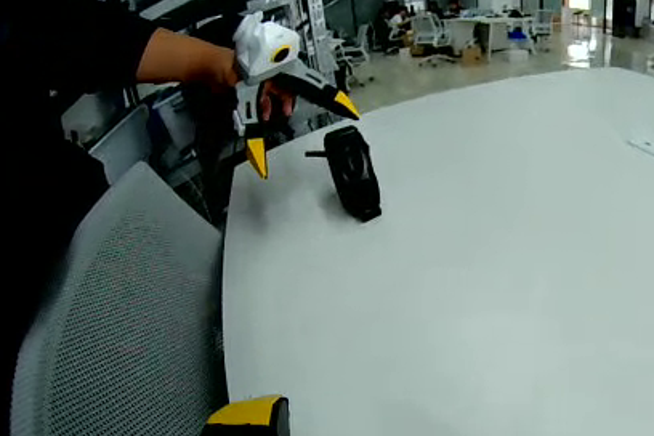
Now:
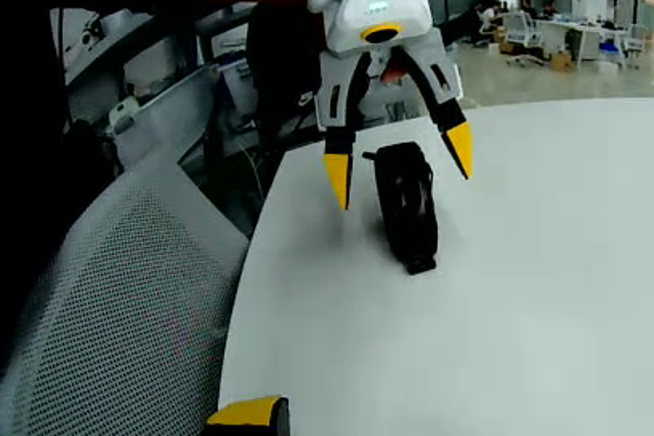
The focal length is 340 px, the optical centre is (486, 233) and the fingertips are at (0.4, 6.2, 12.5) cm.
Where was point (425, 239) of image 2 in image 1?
[370, 196]
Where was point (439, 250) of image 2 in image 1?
[383, 202]
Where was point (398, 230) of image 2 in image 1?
[348, 192]
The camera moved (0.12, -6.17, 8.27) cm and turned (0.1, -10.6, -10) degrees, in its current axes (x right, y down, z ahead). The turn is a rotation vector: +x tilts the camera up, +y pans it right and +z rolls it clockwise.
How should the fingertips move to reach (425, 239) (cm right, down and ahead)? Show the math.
Match in image 1: (370, 196)
Lens distortion: too large to triangulate
Estimated depth ≈ 27.8 cm
Right of the camera = (x - centre x) * depth / focal length = (425 - 486) * 27.8 / 340 = -5.0 cm
Down from the camera = (y - centre y) * depth / focal length = (239 - 233) * 27.8 / 340 = 0.5 cm
From the fingertips = (right, down, depth) - fingertips = (-5.0, 0.5, 27.8) - (0.4, 6.2, 12.5) = (-5.4, -5.7, 15.3) cm
Is that point where the fingertips would close? no
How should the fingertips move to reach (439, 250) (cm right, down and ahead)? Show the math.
Match in image 1: (383, 202)
Lens distortion: small
Corrected for the turn = (383, 202) rotated by (-0.1, 10.6, 10) degrees = (455, 192)
Parallax in y = 192 - 250 = -58 px
Pixels from centre = 192 - 233 = -41 px
Depth = (focal length * move down - pixels from centre * move ahead) / parallax = (340 * (-6.17) - (-41) * 8.27) / (-58) = (-2097.8 - (-339.07)) / (-58) = -1758.73 / (-58) = 30.3 cm
Right of the camera = (x - centre x) * depth / focal length = (439 - 486) * 30.3 / 340 = -4.2 cm
Down from the camera = (y - centre y) * depth / focal length = (250 - 233) * 30.3 / 340 = 1.5 cm
From the fingertips = (right, down, depth) - fingertips = (-4.2, 1.5, 30.3) - (0.4, 6.2, 12.5) = (-4.6, -4.7, 17.8) cm
Is that point where the fingertips would close? no
